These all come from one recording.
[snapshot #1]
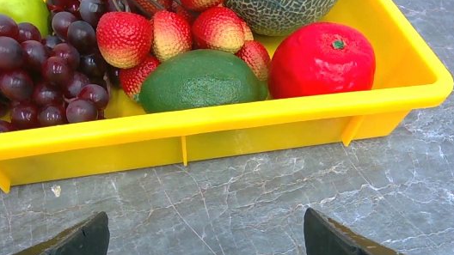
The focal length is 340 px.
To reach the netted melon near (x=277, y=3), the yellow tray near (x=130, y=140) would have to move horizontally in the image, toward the right.
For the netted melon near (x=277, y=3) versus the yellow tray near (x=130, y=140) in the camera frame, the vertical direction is up.
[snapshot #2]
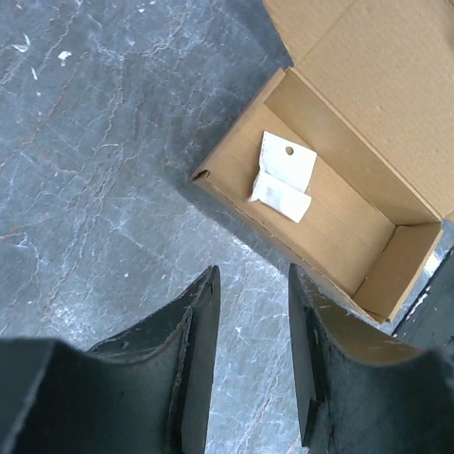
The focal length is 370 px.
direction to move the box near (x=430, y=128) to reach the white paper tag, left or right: left
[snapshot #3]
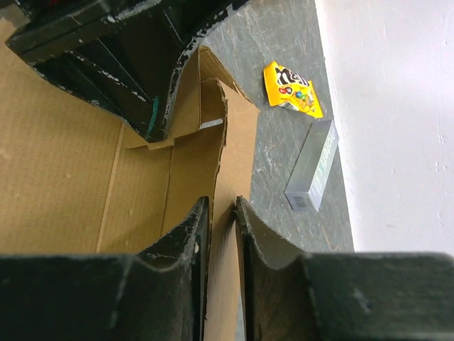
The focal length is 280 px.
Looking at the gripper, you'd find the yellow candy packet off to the right in this shot.
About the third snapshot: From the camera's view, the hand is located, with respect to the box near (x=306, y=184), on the left.
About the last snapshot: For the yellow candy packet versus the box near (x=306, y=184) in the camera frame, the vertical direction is up.
